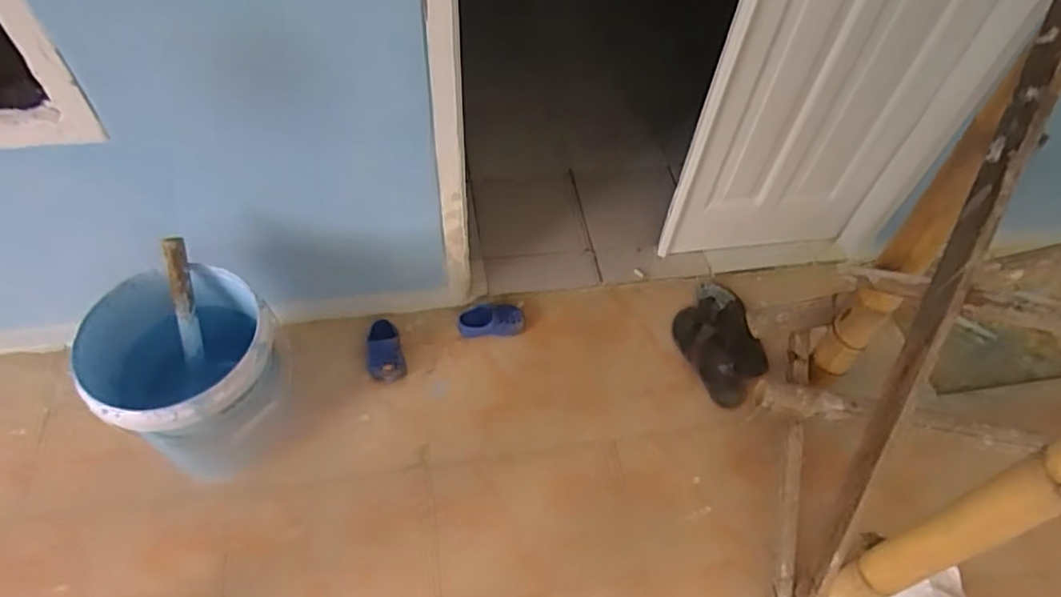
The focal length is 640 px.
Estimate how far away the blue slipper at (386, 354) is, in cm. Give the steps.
Opposite edges: (376, 320), (390, 382)
True size parallel to the image plane ≈ 14.9 cm
Size in the image = √((390 − 376)² + (382 − 320)²) = 64 px
Distance = focal length × true size ÷ size in the image = 640 × 14.9 ÷ 64 = 149.0 cm
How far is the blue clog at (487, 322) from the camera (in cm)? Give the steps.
Opposite edges: (457, 321), (525, 318)
True size parallel to the image plane ≈ 16.7 cm
Size in the image = √((525 − 457)² + (321 − 318)²) = 68 px
Distance = focal length × true size ÷ size in the image = 640 × 16.7 ÷ 68 = 157.2 cm
